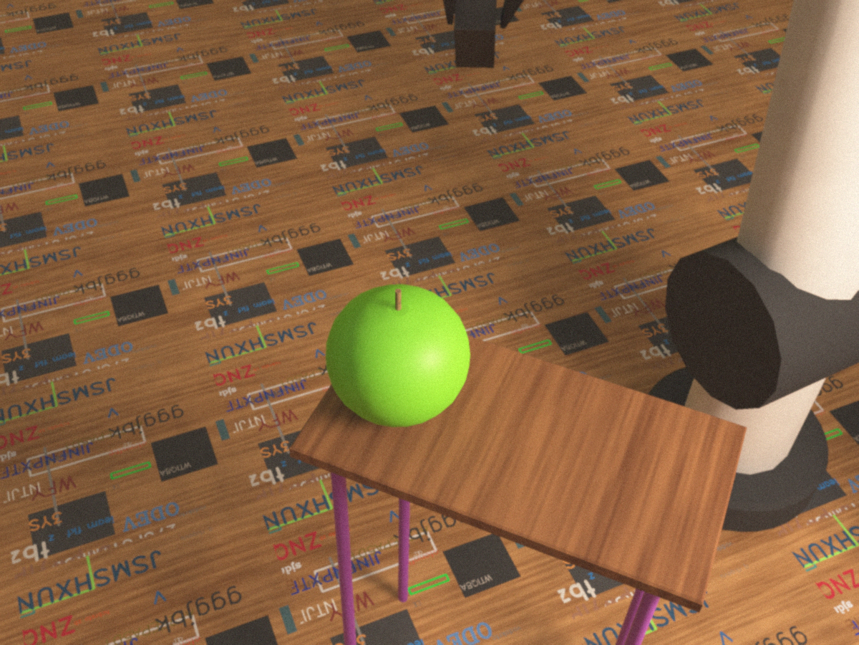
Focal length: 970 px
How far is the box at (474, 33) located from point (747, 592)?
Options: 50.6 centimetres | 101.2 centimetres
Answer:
50.6 centimetres
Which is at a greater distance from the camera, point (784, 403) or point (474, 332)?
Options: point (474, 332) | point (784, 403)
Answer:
point (474, 332)
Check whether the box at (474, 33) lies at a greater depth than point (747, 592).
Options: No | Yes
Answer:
Yes
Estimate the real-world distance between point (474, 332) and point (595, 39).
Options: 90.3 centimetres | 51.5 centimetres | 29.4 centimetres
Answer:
51.5 centimetres
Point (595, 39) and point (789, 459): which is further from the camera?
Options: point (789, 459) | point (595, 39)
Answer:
point (595, 39)
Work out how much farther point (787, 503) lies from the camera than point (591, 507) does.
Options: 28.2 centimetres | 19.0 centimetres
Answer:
28.2 centimetres
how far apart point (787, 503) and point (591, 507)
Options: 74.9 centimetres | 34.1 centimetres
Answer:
34.1 centimetres
